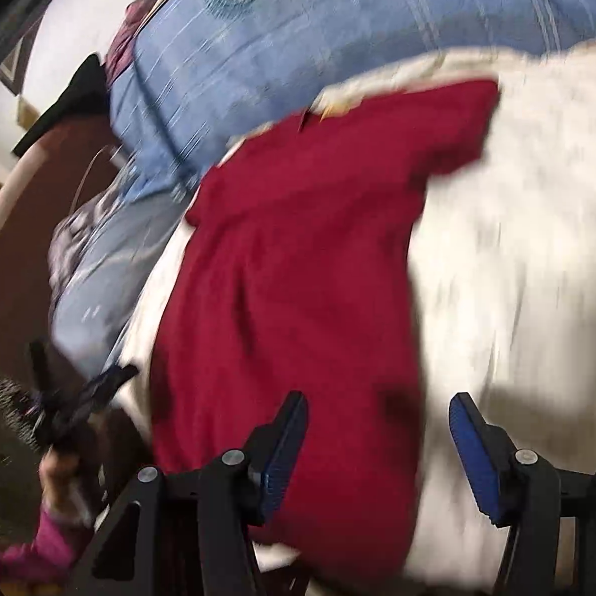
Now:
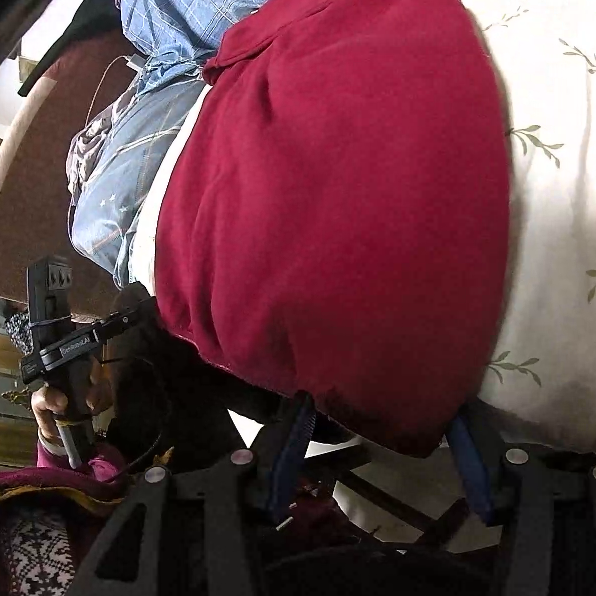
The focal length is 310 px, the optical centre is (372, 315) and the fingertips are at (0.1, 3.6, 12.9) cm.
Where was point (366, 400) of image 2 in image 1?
[330, 551]
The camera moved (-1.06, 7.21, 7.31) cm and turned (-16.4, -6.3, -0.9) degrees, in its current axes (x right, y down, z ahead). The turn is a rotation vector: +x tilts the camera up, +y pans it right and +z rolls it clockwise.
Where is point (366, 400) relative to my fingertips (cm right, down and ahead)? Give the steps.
In image 1: (330, 551)
Lens distortion: too large to triangulate
Estimated depth ≈ 11.0 cm
Right of the camera = (x - centre x) × depth / focal length = (366 - 372) × 11.0 / 310 = -0.2 cm
Down from the camera = (y - centre y) × depth / focal length = (400 - 315) × 11.0 / 310 = 3.0 cm
From the fingertips = (right, down, depth) - fingertips = (-0.2, 3.0, 11.0) - (0.1, 3.6, 12.9) = (-0.3, -0.6, -1.9) cm
Would closing now pinch that exact spot? maybe
